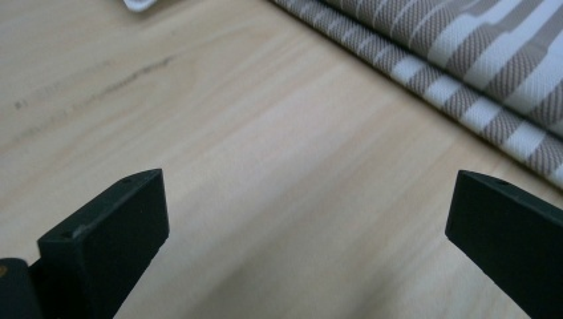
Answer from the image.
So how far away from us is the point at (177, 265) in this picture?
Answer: 4.9 inches
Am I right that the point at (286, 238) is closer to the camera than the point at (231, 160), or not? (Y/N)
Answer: Y
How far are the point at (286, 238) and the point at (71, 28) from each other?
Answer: 8.5 inches
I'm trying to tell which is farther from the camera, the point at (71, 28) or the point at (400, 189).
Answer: The point at (71, 28)
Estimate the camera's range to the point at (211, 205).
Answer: 5.4 inches
